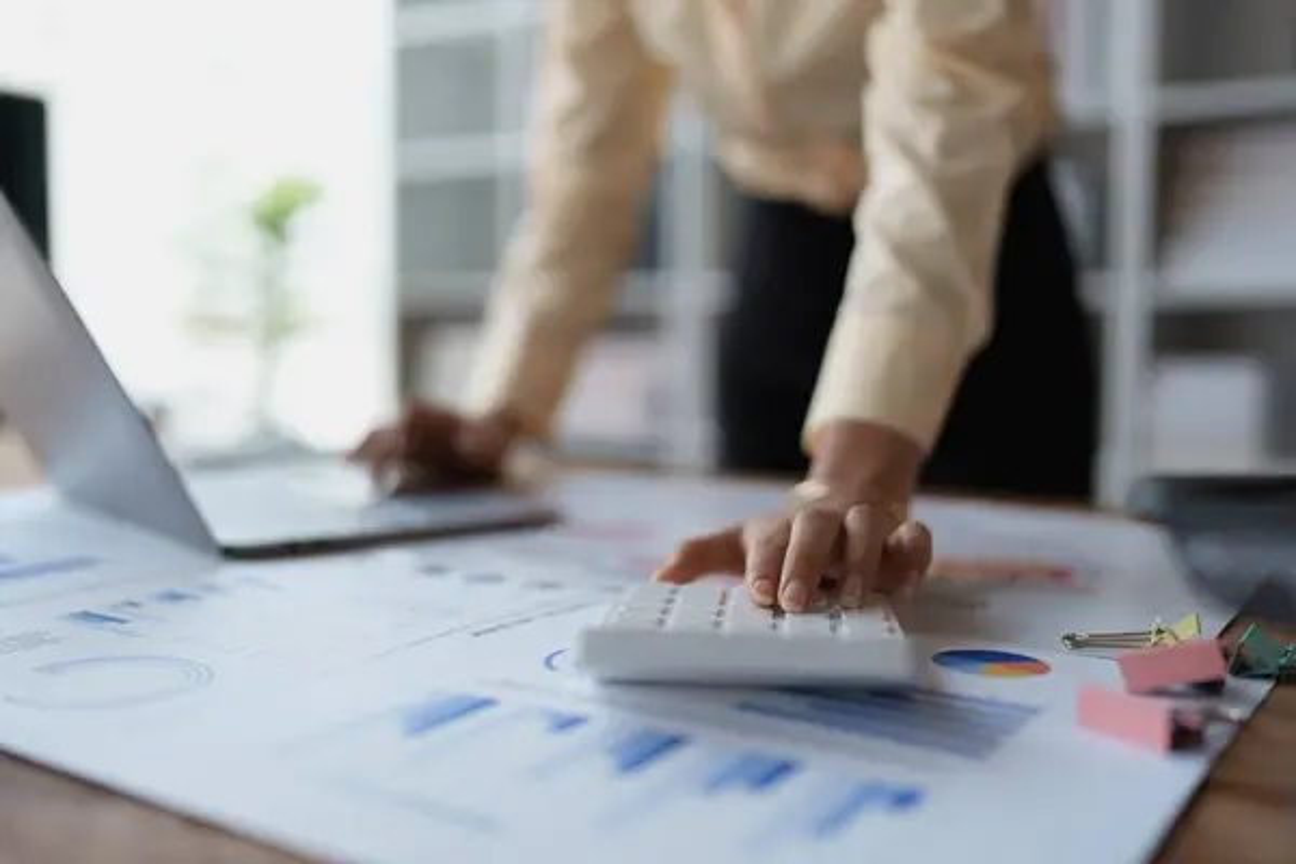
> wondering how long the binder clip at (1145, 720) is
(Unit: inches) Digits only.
2.4
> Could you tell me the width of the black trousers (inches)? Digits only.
13.0
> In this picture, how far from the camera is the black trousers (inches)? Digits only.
69.1
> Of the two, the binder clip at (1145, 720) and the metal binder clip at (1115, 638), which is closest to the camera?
binder clip
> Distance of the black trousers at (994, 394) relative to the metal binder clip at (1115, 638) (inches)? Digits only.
32.5
